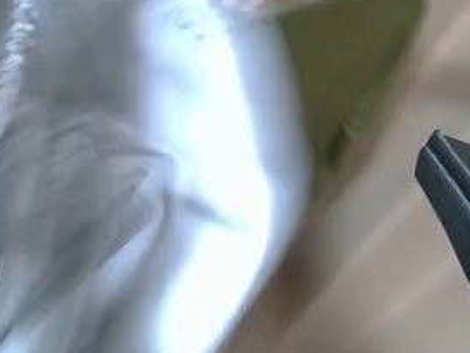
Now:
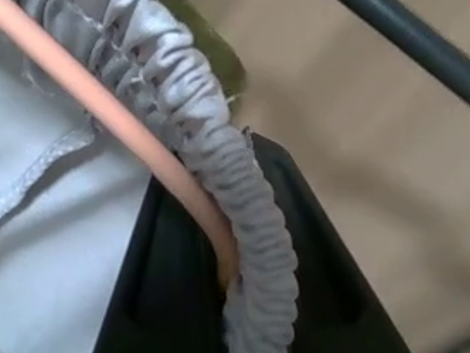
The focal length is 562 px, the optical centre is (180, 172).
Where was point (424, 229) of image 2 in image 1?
out of view
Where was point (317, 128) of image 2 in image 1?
out of view
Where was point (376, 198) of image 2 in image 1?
out of view
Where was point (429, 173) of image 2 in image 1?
out of view
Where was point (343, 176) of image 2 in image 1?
out of view
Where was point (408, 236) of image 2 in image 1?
out of view
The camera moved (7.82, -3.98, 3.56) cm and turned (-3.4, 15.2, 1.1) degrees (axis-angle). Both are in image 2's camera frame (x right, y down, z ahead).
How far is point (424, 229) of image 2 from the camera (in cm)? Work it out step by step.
In image 1: out of view, so can't triangulate
Depth ≈ 72.1 cm
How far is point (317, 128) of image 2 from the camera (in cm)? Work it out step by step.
In image 1: out of view, so can't triangulate
Depth ≈ 70.4 cm
